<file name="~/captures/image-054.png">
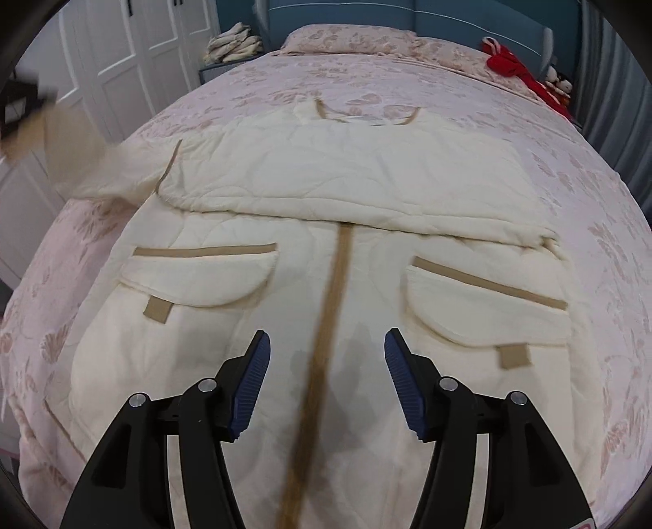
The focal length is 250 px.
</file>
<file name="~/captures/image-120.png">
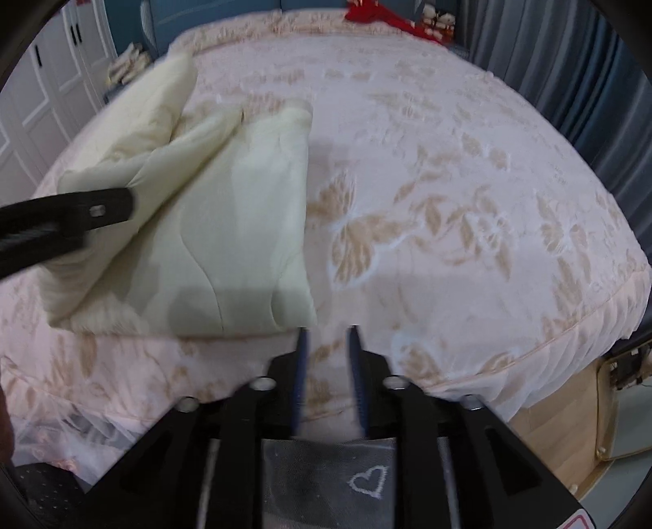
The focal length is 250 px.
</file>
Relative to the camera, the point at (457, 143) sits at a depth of 31.3 centimetres.
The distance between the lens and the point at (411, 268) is 20.5 centimetres.
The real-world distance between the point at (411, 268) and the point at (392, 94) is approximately 40.4 centimetres.
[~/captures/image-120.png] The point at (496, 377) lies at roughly 16.7 centimetres from the camera.
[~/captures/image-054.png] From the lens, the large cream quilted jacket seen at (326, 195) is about 23.8 centimetres away.
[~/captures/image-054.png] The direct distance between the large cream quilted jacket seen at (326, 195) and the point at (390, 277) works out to 10.8 centimetres.
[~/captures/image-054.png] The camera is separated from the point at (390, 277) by 18.2 centimetres.
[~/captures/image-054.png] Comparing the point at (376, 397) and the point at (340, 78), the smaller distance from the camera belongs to the point at (376, 397).
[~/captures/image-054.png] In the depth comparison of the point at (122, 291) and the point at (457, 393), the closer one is the point at (457, 393).
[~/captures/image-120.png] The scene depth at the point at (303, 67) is 49.2 centimetres.
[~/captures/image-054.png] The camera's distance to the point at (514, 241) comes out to 19.2 centimetres.
